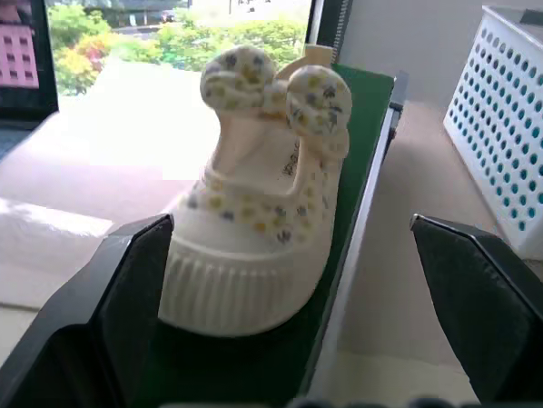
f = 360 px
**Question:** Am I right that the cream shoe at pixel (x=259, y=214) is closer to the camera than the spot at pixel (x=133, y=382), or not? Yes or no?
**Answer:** no

